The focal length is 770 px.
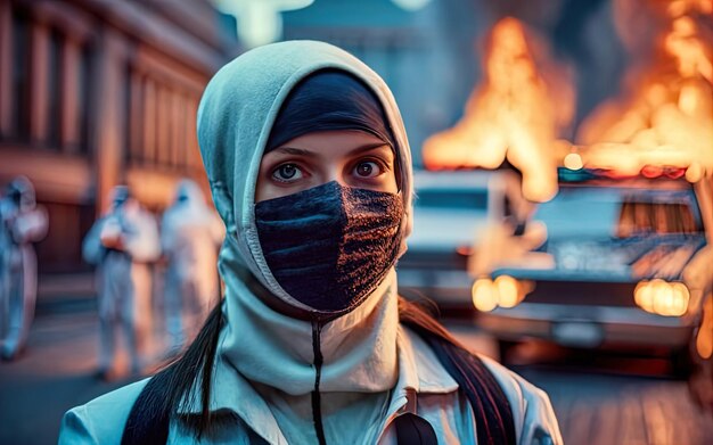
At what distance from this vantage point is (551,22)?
74.2 feet

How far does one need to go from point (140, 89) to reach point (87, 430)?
18369mm

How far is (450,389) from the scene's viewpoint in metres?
1.39

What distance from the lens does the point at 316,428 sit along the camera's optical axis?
137cm

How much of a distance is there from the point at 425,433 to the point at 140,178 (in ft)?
58.7

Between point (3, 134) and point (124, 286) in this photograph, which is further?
point (3, 134)

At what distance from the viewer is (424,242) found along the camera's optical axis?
33.3 ft

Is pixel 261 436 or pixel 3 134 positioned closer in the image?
pixel 261 436

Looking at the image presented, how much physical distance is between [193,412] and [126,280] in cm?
580

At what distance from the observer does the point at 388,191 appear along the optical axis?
4.66 ft

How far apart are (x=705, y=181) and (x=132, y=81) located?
1400 cm

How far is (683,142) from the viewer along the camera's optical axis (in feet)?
47.6

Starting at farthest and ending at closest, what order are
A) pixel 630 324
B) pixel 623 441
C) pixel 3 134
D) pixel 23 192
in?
pixel 3 134, pixel 23 192, pixel 630 324, pixel 623 441

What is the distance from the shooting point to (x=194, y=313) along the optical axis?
7098mm

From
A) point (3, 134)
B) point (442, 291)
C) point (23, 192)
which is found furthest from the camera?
point (3, 134)

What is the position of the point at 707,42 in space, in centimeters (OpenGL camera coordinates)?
(617, 316, -1348)

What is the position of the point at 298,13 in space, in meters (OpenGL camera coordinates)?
(-2.18, 7.95, -29.12)

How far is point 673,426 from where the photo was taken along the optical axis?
5.22m

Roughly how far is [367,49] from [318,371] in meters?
29.6

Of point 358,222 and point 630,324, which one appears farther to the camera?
point 630,324

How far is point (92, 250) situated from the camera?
7.80m

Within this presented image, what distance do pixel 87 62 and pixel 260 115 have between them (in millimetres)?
16731

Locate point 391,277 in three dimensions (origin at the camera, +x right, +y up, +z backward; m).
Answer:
(0.07, -0.10, -1.46)
